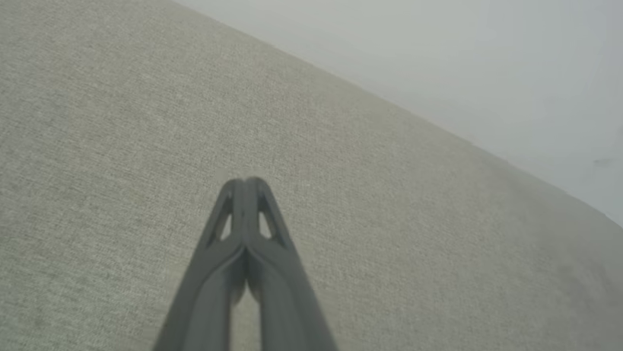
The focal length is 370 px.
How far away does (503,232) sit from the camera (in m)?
0.396

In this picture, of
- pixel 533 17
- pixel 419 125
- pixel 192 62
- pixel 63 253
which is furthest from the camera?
pixel 533 17

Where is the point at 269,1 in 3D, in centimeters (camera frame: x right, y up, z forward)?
(-7.0, 28.9, 60.4)

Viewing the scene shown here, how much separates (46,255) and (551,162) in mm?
923

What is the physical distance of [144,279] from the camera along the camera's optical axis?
7.24 inches

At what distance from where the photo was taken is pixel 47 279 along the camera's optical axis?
16.1 cm

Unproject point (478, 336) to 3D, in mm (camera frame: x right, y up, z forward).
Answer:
(117, -114, 283)

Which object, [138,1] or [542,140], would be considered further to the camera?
[542,140]

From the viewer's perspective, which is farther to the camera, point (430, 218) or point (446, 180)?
point (446, 180)

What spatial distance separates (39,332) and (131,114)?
15.1 cm

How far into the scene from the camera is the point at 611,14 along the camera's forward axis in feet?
2.099

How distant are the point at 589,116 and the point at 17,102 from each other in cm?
90.6

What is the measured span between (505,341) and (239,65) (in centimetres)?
32.6

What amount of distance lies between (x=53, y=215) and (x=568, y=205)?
62.1cm

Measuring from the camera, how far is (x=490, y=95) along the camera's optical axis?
0.733 metres

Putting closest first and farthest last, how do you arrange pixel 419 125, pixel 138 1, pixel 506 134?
pixel 138 1
pixel 419 125
pixel 506 134

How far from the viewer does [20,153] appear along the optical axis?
0.189 metres

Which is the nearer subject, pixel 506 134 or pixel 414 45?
pixel 414 45

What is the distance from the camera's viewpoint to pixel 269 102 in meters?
0.348

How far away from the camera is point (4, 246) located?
159 millimetres

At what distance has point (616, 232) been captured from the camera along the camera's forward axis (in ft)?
1.950

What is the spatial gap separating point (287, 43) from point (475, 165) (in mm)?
365

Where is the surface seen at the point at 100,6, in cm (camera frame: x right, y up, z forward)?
(-20.2, 16.3, 32.9)
